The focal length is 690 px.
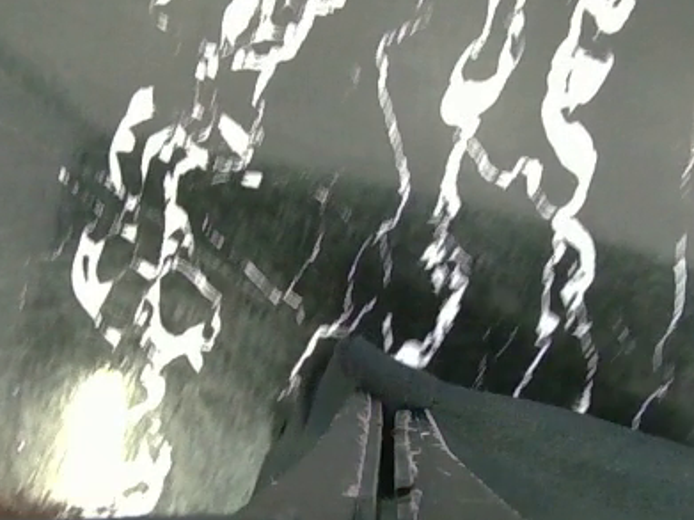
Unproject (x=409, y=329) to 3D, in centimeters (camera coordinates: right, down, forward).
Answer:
(2.4, 2.6, 26.0)

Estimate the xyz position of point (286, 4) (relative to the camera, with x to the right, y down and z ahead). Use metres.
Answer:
(-0.021, -0.091, 0.258)

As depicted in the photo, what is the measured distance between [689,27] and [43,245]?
0.260m

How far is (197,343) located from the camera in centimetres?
25.1

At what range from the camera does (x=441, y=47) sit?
26.4cm

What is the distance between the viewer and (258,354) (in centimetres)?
25.4

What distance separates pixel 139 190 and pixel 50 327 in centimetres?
5.6

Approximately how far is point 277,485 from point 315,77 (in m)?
0.193

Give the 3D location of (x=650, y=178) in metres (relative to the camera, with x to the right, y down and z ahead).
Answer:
(0.122, -0.033, 0.273)

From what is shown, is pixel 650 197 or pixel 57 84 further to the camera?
pixel 650 197

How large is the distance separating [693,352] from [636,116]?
9.9cm

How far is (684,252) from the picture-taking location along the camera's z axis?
27.4 cm

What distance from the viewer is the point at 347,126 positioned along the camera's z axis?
0.852 feet

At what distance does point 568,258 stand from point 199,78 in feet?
0.502

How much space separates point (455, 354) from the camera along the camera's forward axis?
0.262 m

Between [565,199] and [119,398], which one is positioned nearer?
[119,398]

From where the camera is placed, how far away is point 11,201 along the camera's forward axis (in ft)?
0.806

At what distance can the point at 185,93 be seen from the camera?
0.253 metres

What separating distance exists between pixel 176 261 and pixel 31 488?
94 millimetres

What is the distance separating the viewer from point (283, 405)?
0.254 m

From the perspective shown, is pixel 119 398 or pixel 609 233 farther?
pixel 609 233
